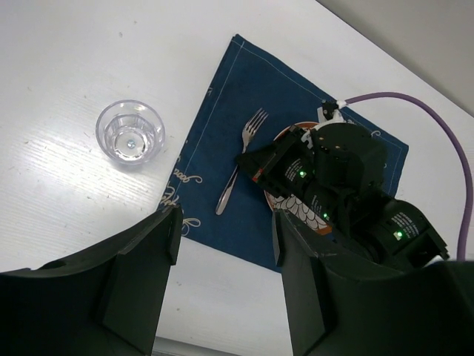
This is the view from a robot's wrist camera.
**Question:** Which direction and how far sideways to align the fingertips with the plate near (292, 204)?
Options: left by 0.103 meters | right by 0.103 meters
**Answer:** right by 0.103 meters

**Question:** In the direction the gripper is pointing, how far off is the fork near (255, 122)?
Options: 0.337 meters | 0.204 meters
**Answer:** 0.337 meters

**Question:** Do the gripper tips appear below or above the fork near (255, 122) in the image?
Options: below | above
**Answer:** below

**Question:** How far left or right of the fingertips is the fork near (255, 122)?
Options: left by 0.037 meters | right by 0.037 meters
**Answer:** right by 0.037 meters

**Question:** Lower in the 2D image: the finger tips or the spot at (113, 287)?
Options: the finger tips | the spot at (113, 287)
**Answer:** the spot at (113, 287)

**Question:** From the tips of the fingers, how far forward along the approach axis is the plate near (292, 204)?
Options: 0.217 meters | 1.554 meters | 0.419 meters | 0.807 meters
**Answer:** 0.217 meters

